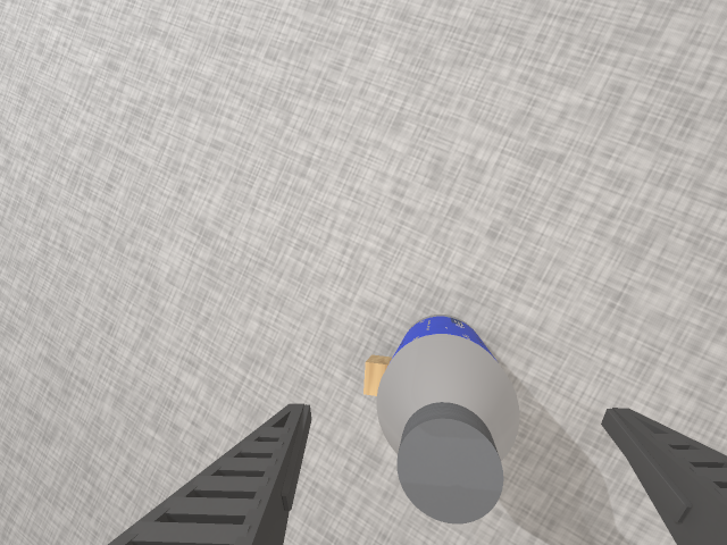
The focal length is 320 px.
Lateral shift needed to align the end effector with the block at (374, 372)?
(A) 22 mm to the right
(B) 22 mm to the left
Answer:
(B)
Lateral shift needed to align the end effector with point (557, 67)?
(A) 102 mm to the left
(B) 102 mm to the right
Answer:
(B)
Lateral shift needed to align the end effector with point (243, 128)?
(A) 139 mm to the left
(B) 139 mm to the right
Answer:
(A)
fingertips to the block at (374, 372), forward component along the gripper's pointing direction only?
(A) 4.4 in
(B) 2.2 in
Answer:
(A)
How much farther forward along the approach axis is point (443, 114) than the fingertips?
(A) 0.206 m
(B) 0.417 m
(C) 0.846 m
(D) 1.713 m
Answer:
(A)
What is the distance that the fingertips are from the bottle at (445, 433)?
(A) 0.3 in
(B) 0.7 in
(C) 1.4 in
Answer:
(A)
